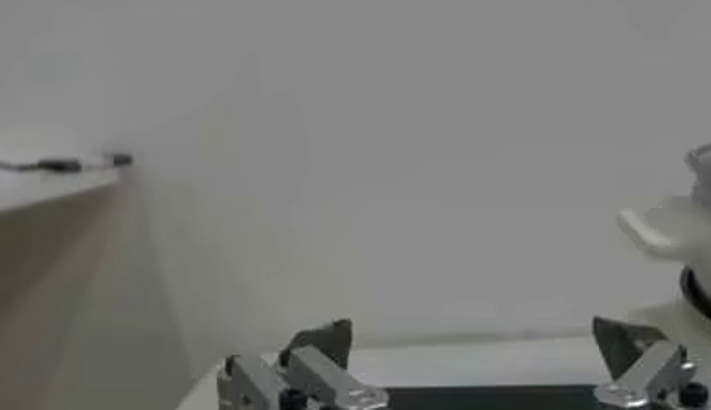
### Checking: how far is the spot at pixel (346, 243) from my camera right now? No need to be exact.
Roughly 65 cm.

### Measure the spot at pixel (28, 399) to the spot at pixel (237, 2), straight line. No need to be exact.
Roughly 49 cm.

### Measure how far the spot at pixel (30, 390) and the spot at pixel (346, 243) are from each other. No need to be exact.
Roughly 38 cm.

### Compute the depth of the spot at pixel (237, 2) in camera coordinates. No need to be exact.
Roughly 63 cm.

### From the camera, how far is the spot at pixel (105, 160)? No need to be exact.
Roughly 66 cm.

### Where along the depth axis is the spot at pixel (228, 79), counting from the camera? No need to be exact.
Roughly 64 cm.

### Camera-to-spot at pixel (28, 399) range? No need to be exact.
Roughly 72 cm.

